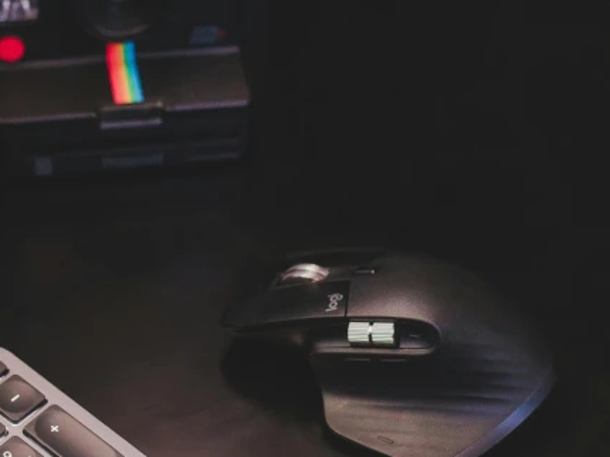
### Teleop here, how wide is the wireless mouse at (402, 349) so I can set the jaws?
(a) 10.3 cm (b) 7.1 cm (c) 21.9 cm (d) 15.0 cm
b

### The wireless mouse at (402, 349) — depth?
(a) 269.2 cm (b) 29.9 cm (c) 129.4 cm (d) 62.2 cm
d

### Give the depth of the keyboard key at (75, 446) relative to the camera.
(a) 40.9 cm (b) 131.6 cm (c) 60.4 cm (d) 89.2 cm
c

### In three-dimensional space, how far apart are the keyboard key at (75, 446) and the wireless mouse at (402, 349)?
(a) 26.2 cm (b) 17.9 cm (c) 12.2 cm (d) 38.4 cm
c

